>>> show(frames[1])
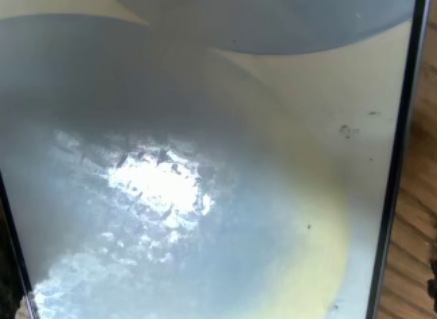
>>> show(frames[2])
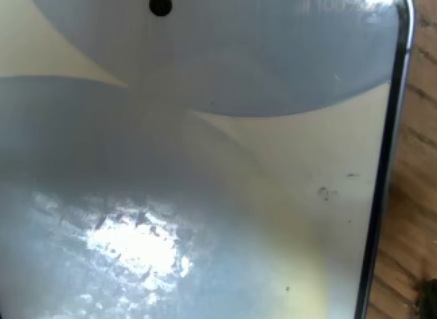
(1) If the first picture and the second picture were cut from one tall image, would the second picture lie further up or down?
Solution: up
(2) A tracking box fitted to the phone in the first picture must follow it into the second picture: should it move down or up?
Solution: down
